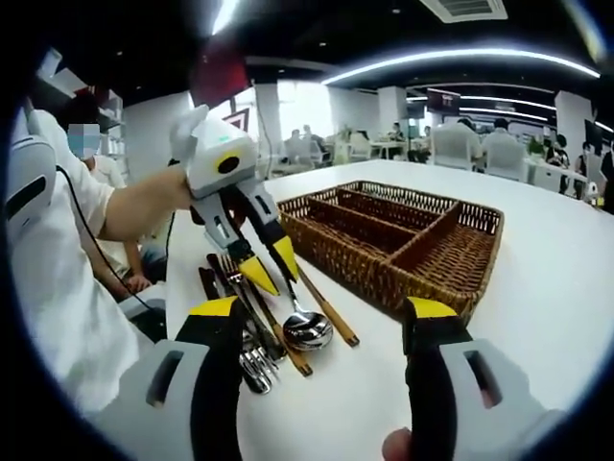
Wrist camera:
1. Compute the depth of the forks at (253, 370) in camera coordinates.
I'd estimate 126 millimeters.
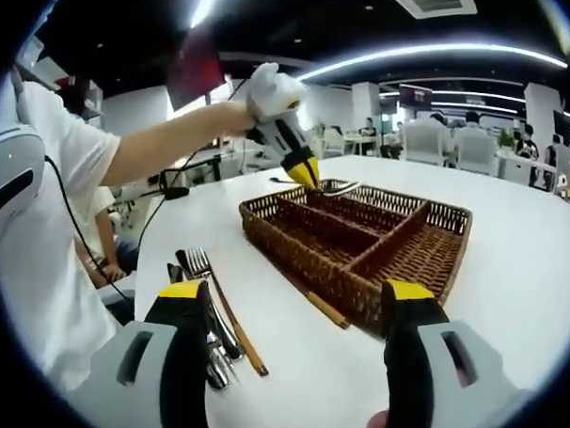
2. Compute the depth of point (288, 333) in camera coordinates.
I'd estimate 167 millimeters.
